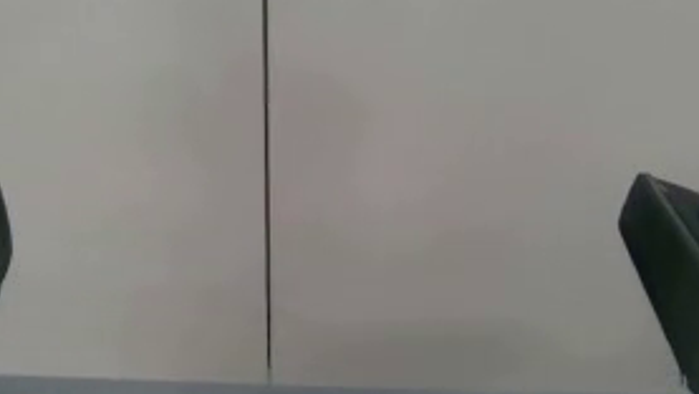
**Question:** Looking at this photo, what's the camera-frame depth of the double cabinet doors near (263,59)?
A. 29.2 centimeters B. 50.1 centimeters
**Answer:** B

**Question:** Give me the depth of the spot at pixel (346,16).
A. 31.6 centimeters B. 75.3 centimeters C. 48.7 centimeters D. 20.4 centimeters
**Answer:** C

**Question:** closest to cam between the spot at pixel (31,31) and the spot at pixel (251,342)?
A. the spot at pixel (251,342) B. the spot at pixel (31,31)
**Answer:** B

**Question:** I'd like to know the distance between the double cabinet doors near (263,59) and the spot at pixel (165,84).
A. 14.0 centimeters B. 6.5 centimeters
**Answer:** B

